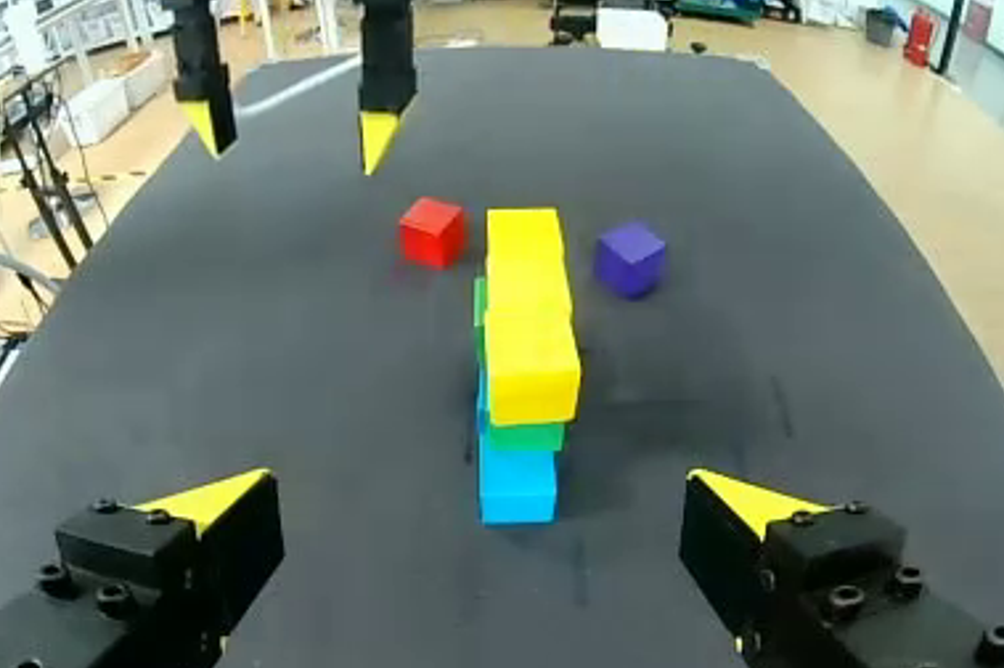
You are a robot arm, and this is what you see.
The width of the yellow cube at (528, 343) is 3.0 centimetres.
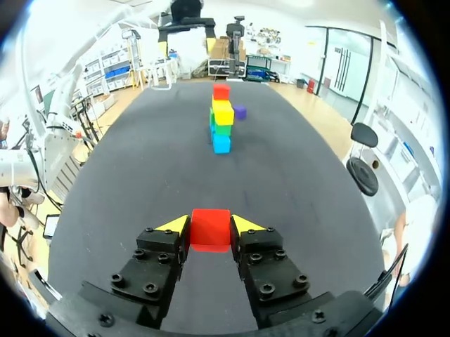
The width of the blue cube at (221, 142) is 3.5 centimetres.
